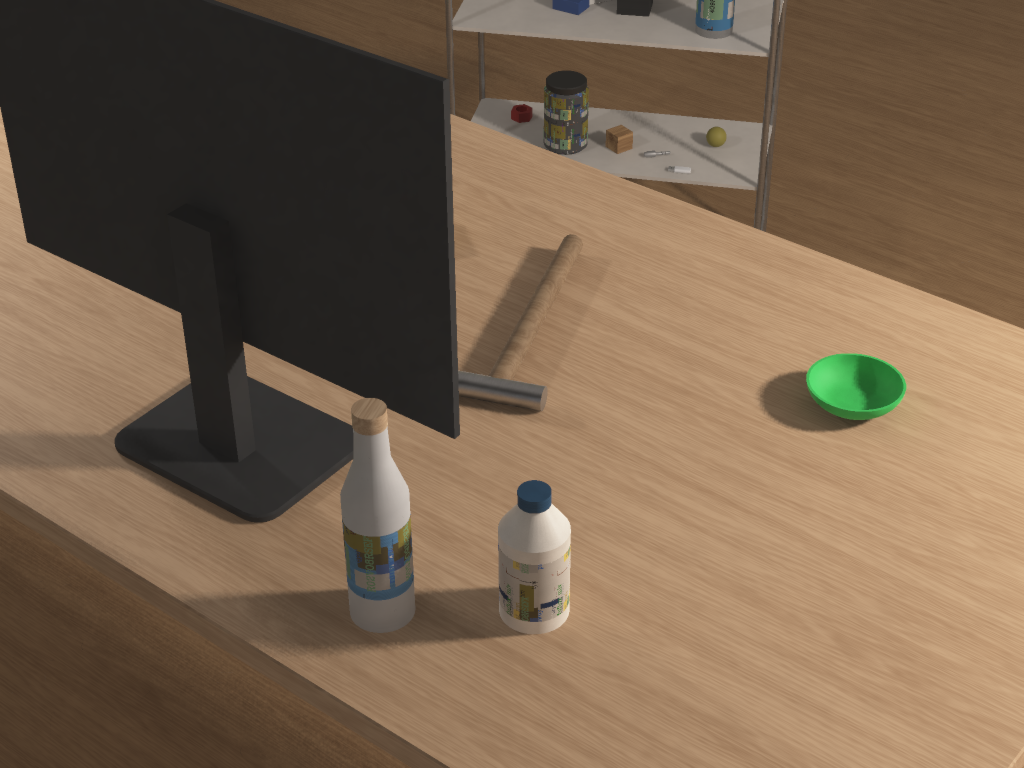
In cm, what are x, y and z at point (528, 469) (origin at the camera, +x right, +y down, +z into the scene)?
(1.7, 8.6, 177.7)

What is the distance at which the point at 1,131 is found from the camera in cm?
236.1

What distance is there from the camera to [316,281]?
159.6 centimetres

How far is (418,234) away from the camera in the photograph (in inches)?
58.31

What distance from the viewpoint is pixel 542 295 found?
198.6 centimetres

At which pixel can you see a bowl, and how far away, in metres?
(855,385), 1.881 metres

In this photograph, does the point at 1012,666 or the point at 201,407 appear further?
the point at 201,407

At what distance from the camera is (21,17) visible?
5.486ft

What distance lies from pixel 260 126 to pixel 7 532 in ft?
5.379

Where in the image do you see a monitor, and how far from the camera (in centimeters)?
(244,221), 161.7 centimeters

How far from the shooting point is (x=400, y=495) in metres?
1.517

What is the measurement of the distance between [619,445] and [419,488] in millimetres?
213

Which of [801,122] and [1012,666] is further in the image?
[801,122]

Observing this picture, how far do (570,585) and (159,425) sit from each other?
47.9 centimetres

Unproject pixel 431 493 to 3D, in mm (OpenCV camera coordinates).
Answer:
(-80, 108, 1747)

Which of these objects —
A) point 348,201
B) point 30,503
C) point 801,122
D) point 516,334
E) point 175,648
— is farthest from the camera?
point 801,122

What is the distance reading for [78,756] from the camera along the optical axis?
101.31 inches

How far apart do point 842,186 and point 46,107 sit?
2.477 metres

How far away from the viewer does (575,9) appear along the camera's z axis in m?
3.294
